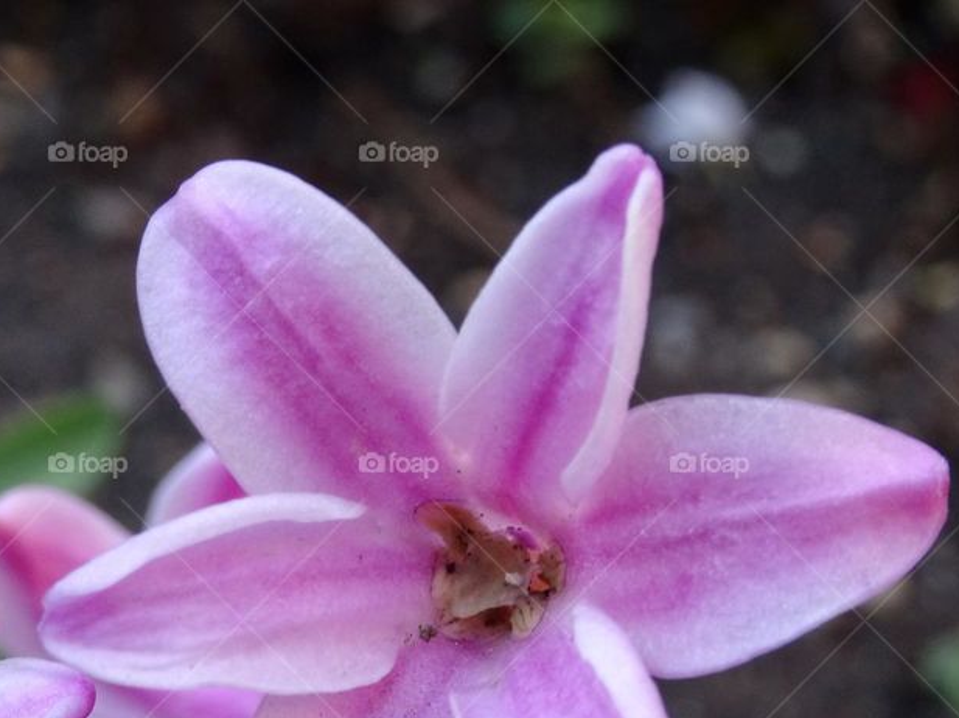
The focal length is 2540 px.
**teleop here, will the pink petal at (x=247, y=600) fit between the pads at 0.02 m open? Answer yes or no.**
yes

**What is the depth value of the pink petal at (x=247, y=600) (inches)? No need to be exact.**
Its depth is about 4 in.

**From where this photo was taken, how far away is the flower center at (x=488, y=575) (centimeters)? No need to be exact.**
Depth: 11 cm.

